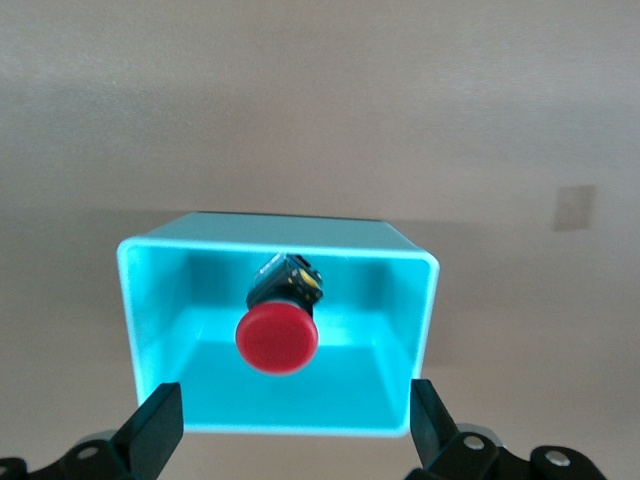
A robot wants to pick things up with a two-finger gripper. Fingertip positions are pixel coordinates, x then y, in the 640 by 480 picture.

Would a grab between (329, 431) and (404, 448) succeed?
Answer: No

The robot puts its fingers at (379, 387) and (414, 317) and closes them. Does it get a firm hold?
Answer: No

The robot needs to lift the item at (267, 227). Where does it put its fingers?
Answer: [[310, 270], [320, 189]]

